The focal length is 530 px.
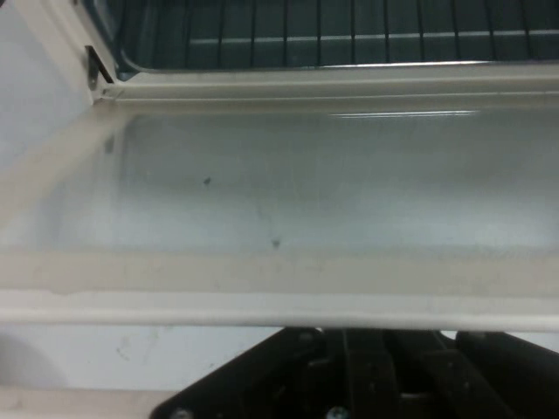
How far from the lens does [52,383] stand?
1.121 ft

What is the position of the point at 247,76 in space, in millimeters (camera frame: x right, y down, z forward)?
(-22, -91, 365)

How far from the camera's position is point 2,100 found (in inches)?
16.80

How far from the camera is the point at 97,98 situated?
0.385 m

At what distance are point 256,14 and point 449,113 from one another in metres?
0.165

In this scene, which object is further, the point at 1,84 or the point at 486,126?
the point at 1,84

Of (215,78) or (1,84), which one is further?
(1,84)

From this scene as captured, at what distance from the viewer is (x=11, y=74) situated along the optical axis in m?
0.435

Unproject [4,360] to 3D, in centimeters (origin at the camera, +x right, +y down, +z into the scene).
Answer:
(-18.0, 10.0, 34.9)

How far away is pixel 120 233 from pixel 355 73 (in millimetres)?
198

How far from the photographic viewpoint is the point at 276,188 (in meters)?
0.376

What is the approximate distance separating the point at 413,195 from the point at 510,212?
63 millimetres

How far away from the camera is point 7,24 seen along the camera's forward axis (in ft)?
1.499

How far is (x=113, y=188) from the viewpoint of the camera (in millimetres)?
390

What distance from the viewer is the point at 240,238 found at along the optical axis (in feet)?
1.197

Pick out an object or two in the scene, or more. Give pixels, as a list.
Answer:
- handle bar [262, 307]
- door glass [287, 192]

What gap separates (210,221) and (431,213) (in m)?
0.153
